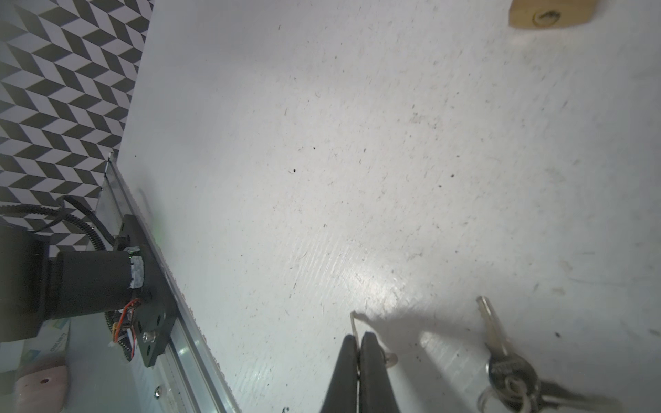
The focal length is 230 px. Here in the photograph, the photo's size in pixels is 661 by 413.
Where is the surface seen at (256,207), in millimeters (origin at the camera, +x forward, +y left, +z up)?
(167, 72, 8)

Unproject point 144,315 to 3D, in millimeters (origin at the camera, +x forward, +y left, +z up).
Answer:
(239, 222, -95)

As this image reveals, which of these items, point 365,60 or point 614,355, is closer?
point 614,355

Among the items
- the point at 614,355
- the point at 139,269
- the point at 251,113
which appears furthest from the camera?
the point at 139,269

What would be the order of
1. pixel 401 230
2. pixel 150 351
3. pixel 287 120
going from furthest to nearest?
pixel 150 351 > pixel 287 120 > pixel 401 230

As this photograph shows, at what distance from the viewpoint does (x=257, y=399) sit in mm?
150

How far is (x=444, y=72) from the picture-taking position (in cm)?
10.1

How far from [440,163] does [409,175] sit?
0.014 m

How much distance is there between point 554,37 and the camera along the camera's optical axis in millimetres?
81

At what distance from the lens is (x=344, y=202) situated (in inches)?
4.89

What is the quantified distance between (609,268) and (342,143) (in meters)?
0.116

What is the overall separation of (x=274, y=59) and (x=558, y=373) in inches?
8.85

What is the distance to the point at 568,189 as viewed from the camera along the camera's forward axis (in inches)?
2.97

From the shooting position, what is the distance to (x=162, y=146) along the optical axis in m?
0.281

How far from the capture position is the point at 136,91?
14.47 inches

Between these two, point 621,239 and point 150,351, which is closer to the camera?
point 621,239

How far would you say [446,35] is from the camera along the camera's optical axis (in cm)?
10.2

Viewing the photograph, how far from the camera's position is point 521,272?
0.080m

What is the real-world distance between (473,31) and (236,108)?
0.594ft

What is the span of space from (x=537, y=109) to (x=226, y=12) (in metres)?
0.280

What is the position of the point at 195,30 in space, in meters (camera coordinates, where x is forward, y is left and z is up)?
(0.261, 0.184, 0.202)

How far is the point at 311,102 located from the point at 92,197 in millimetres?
566
